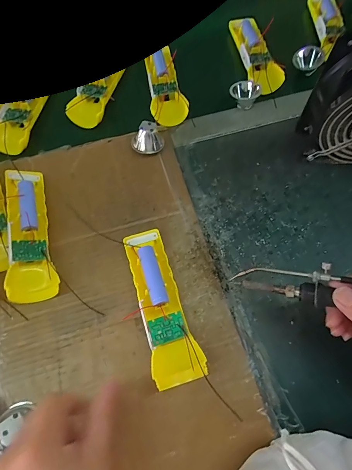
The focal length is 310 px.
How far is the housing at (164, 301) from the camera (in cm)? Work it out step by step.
Edges: (134, 234), (183, 384)
Actual size ≈ 16.4 cm
Size in the image = √((183 - 134)² + (384 - 234)²) = 158 px
Distance from the camera = focal length × actual size / size in the image = 310 × 16.4 / 158 = 32.2 cm
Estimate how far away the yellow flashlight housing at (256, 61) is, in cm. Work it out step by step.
Edges: (232, 19), (274, 92)
Actual size ≈ 12.2 cm
Size in the image = √((274 - 232)² + (92 - 19)²) = 84 px
Distance from the camera = focal length × actual size / size in the image = 310 × 12.2 / 84 = 45.0 cm
